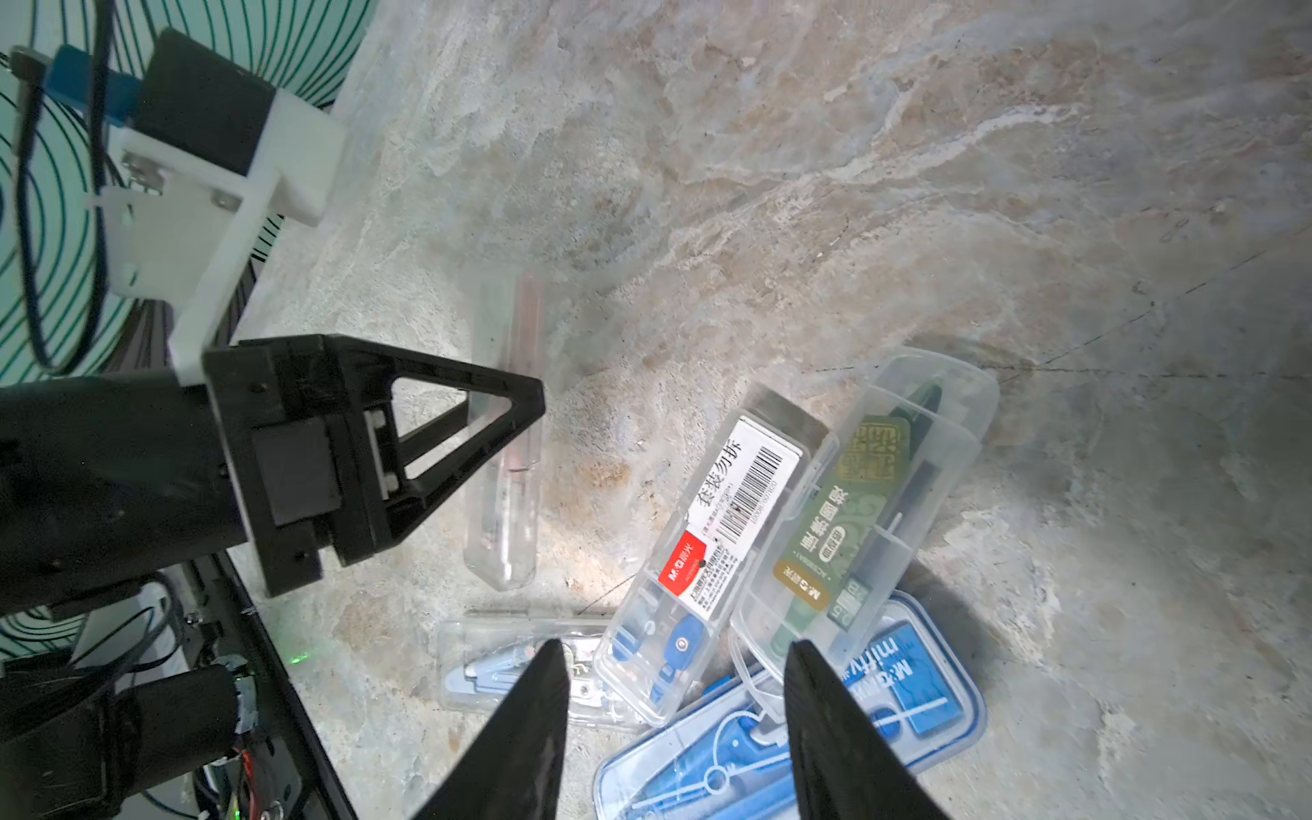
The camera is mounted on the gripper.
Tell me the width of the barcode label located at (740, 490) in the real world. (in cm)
3 cm
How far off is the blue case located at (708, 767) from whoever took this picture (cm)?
18 cm
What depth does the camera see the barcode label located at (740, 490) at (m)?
0.20 m
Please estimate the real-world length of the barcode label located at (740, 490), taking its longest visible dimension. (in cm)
8 cm
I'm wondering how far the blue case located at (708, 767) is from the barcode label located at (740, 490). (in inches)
4 in
